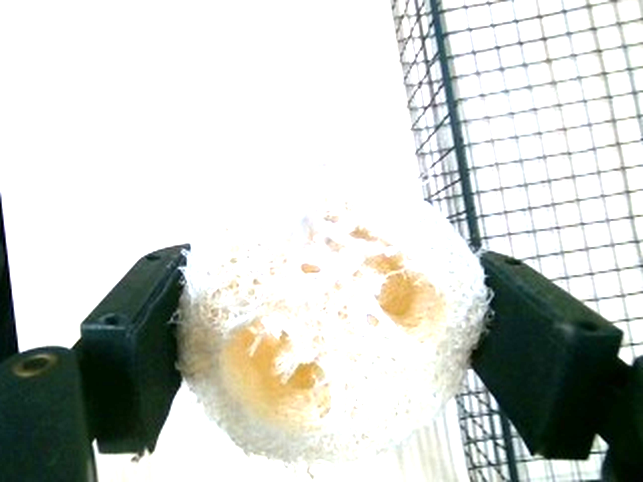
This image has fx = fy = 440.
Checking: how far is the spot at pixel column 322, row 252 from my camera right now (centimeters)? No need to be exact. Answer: 7 cm
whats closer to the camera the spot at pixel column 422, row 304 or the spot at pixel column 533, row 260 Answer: the spot at pixel column 422, row 304
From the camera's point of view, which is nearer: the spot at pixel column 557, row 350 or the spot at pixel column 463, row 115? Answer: the spot at pixel column 557, row 350
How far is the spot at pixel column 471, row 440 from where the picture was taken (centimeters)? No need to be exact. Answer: 24 cm
